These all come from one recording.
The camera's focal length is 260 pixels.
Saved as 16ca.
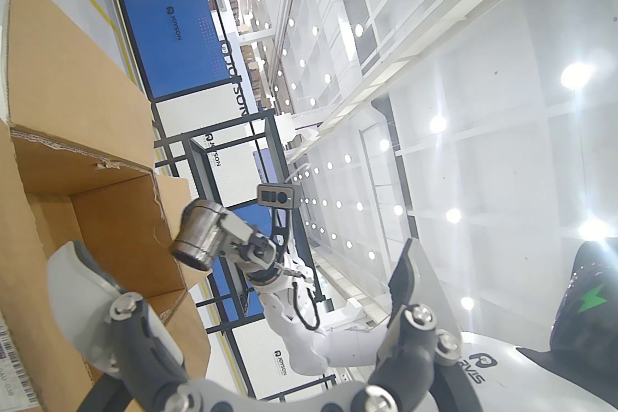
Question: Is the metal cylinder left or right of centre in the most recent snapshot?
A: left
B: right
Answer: A

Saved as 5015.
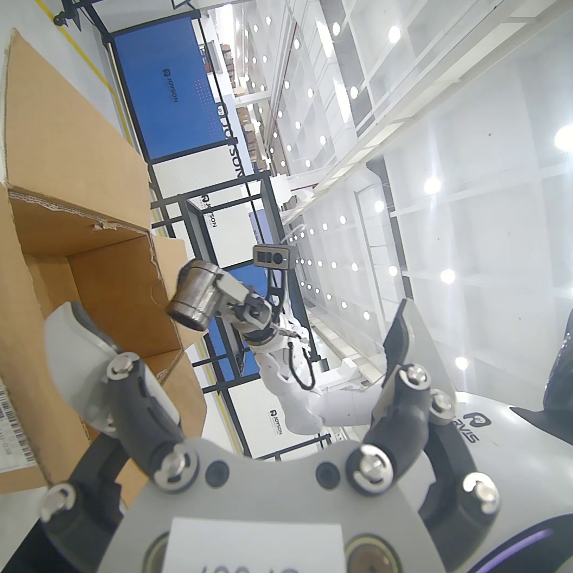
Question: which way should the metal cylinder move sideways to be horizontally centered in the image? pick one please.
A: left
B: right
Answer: B

